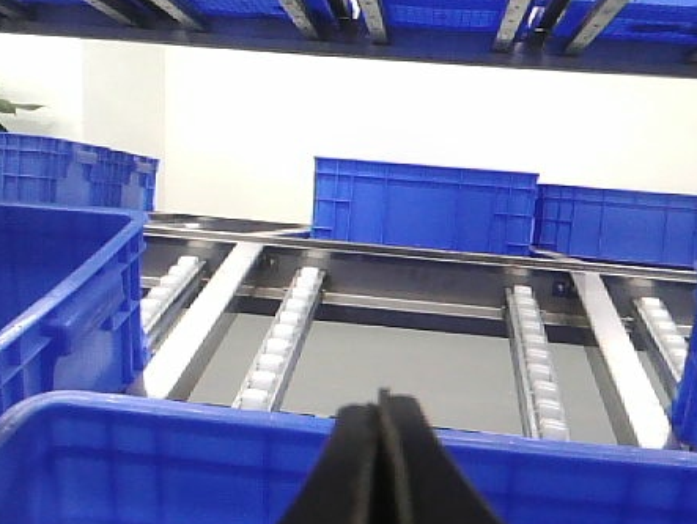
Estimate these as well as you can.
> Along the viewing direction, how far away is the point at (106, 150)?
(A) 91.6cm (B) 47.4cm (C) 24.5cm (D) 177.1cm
D
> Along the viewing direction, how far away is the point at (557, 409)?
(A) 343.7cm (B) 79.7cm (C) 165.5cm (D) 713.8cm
B
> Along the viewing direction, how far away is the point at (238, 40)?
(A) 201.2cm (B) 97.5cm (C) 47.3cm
A
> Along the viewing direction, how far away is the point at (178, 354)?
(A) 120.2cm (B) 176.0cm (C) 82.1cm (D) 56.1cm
C
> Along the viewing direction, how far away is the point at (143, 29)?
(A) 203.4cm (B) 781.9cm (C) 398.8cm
A
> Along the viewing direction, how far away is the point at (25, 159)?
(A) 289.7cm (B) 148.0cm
B
